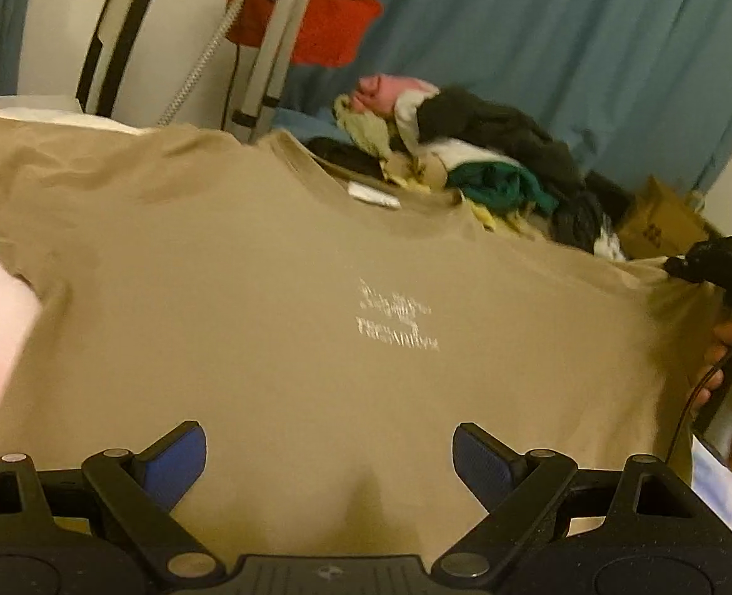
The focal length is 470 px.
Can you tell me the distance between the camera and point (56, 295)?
0.19m

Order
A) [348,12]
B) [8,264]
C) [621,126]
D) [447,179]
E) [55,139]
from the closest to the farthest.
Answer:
1. [8,264]
2. [55,139]
3. [348,12]
4. [447,179]
5. [621,126]

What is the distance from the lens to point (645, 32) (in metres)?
1.18

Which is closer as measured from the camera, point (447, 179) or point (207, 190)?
point (207, 190)

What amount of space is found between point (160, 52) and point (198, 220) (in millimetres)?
1304

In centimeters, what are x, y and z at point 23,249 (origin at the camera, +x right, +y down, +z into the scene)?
(-19.2, -3.0, 20.9)

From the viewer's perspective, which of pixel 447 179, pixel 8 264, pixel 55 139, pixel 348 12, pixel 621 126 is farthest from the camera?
pixel 621 126

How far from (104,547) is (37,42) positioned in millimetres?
1739

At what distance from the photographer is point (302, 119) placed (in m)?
1.15

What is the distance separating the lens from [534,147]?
104.7 cm

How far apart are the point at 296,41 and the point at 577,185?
786mm

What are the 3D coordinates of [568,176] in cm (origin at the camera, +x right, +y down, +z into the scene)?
(52.4, -31.3, 109.1)

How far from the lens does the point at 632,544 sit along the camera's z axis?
5.8 centimetres

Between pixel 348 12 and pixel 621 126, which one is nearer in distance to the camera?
pixel 348 12

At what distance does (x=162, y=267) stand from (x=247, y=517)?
14.8cm

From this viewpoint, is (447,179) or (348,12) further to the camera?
(447,179)

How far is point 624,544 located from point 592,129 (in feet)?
5.35

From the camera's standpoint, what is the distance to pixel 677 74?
1.28 metres

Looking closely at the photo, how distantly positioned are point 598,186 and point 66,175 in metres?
1.66

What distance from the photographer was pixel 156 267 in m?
0.24

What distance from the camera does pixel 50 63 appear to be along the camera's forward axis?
3.783ft

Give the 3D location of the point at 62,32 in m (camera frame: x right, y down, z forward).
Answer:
(-0.979, -0.898, 1.102)

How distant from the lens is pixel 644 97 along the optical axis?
1345 mm
